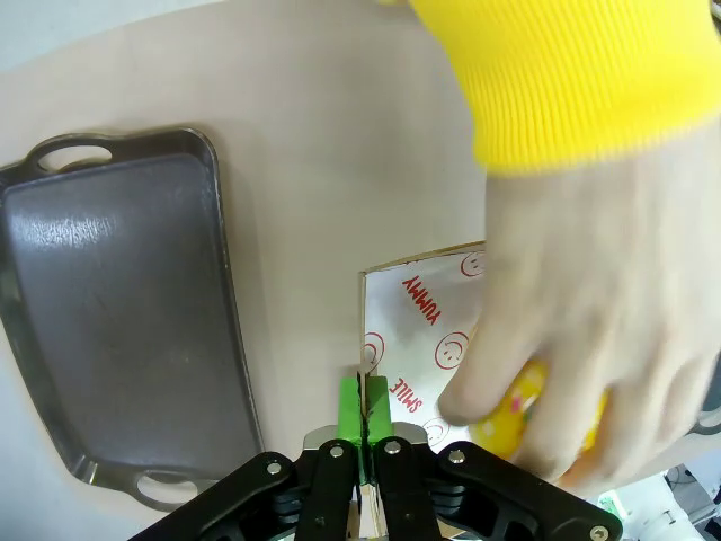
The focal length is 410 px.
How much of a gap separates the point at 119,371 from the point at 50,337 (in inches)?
3.73

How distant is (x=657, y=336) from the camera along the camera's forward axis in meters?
0.096

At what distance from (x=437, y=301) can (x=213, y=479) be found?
39.8 centimetres

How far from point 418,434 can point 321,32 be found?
0.287 metres

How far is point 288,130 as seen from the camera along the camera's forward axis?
29.7 cm

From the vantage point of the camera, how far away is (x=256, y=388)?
0.371m

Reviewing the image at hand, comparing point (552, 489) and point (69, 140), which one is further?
point (69, 140)

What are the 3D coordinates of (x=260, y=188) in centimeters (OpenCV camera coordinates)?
(-7.8, -6.9, 31.1)

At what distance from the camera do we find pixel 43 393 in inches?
14.18

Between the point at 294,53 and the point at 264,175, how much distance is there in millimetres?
99

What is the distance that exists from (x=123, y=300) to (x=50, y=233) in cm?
10.3

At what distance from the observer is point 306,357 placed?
0.361 meters

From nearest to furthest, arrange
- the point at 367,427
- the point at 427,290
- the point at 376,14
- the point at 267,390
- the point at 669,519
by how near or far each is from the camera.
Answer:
1. the point at 367,427
2. the point at 427,290
3. the point at 376,14
4. the point at 267,390
5. the point at 669,519

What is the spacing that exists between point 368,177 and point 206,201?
0.132 meters

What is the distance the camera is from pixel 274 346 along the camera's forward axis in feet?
1.169

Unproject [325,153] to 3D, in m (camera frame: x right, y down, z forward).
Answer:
(-0.027, -0.095, 0.304)

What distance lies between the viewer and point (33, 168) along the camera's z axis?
0.274m

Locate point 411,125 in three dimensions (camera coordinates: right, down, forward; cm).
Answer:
(4.0, -11.6, 29.9)

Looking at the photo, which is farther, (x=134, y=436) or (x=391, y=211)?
(x=134, y=436)

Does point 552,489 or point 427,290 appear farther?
point 427,290

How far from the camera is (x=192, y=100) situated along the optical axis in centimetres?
28.5

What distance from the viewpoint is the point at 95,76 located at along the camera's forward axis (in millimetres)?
270

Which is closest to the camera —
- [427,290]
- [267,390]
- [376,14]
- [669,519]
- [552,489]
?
[552,489]
